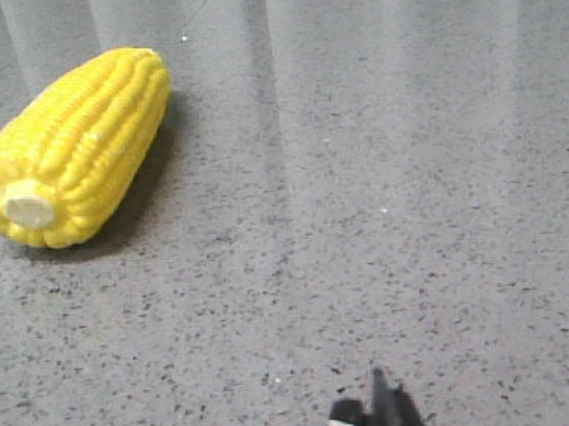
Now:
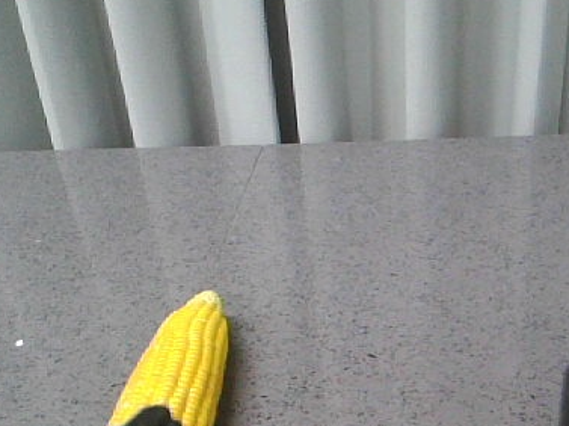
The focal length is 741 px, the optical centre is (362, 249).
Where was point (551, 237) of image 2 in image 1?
[539, 29]
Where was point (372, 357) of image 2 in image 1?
[336, 115]
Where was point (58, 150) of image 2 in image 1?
out of view
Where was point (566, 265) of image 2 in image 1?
[556, 47]
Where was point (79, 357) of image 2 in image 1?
out of view
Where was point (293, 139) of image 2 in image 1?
out of view
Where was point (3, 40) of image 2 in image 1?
out of view
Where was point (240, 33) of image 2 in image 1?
out of view
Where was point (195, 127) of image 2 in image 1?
out of view
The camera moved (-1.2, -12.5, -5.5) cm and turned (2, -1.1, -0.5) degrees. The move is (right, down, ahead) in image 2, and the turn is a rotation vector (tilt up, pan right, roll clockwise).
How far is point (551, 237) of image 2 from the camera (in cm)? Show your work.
In image 1: (539, 29)
Lens distortion: small
Corrected for the turn = (539, 29) rotated by (-2, 1.1, 0.5) degrees = (554, 57)
Parallax in y = 57 − 237 = -180 px
Pixels from centre = 57 − 249 = -192 px
Depth = (focal length × move down − pixels from centre × move ahead) ÷ parallax = (741 × (-12.5) − (-192) × (-5.5)) ÷ (-180) = (-9262.5 − 1056) ÷ (-180) = -10318.5 ÷ (-180) = 57.3 cm
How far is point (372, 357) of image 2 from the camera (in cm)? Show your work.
In image 1: (336, 115)
Lens distortion: small
Corrected for the turn = (336, 115) rotated by (-2, 1.1, 0.5) degrees = (351, 141)
Parallax in y = 141 − 357 = -216 px
Pixels from centre = 141 − 249 = -108 px
Depth = (focal length × move down − pixels from centre × move ahead) ÷ parallax = (741 × (-12.5) − (-108) × (-5.5)) ÷ (-216) = (-9262.5 − 594) ÷ (-216) = -9856.5 ÷ (-216) = 45.6 cm
